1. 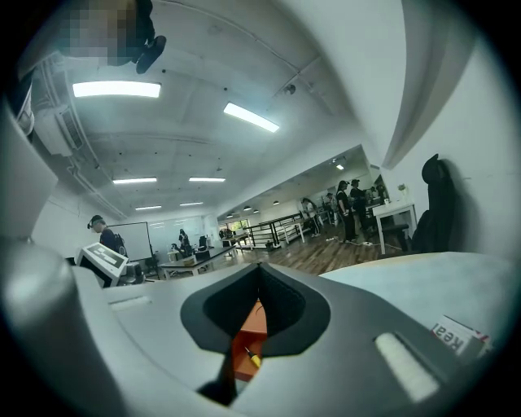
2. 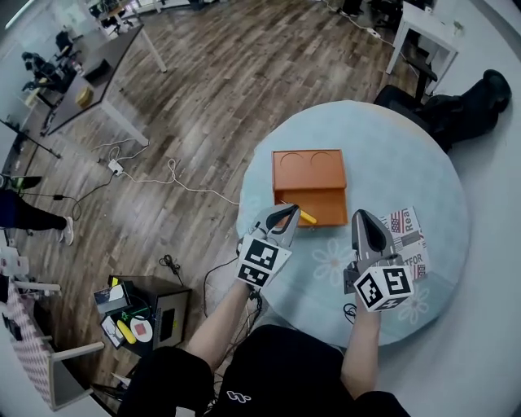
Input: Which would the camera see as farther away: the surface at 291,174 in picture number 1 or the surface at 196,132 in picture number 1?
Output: the surface at 291,174 in picture number 1
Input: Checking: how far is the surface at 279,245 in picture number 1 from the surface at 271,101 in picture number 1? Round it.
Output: approximately 4.2 m
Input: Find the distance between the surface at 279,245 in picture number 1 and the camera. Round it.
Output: approximately 4.3 m
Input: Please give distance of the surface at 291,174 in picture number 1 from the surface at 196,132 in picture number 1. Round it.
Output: approximately 2.9 m
